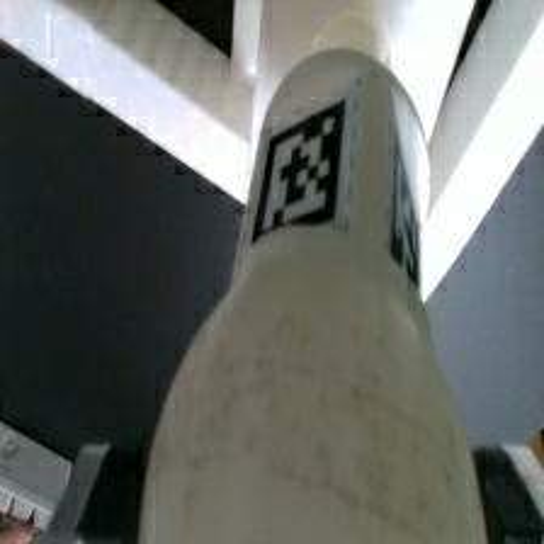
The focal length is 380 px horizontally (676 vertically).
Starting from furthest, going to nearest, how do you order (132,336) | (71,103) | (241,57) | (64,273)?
(132,336), (64,273), (71,103), (241,57)

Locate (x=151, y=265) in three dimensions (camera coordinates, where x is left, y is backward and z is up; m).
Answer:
(0.083, -0.257, 0.001)

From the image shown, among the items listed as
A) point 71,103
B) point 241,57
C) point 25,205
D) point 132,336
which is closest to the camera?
point 241,57

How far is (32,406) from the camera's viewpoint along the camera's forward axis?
0.35 meters

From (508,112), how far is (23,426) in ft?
1.38

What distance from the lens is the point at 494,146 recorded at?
15.8cm

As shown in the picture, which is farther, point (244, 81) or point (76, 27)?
point (244, 81)

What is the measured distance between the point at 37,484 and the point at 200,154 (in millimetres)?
321

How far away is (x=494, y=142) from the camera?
15.8 centimetres

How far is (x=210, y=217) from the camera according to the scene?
0.23 metres

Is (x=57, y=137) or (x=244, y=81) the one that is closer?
(x=244, y=81)

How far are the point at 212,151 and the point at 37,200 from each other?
14.0 cm

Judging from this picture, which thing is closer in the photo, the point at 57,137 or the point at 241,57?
the point at 241,57

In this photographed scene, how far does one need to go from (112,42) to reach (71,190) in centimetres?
10.1

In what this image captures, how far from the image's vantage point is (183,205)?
0.23m

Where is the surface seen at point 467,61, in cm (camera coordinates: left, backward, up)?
(-8.6, -17.3, 5.2)

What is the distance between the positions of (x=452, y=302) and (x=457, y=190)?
0.273ft

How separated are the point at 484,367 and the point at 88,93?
0.26m

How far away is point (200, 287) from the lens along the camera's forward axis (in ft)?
0.85

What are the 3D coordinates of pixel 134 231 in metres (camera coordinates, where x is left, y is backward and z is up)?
(0.090, -0.245, 0.013)

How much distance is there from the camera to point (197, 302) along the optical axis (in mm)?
266

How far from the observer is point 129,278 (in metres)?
0.26

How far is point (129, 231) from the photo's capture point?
24.6cm
